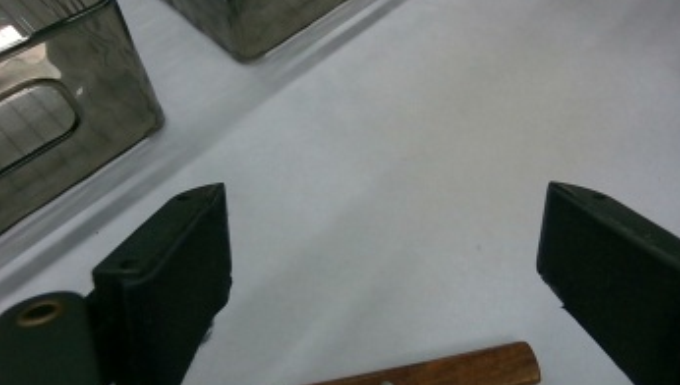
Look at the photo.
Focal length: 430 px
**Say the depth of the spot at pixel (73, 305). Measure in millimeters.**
67 mm.

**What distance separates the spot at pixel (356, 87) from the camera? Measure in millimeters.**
236 mm.

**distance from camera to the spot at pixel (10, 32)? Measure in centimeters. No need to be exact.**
23 cm.

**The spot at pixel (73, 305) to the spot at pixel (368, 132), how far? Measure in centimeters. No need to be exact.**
17 cm.

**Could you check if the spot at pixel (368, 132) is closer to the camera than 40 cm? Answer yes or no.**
Yes.

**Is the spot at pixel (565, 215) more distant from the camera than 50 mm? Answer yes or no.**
Yes.

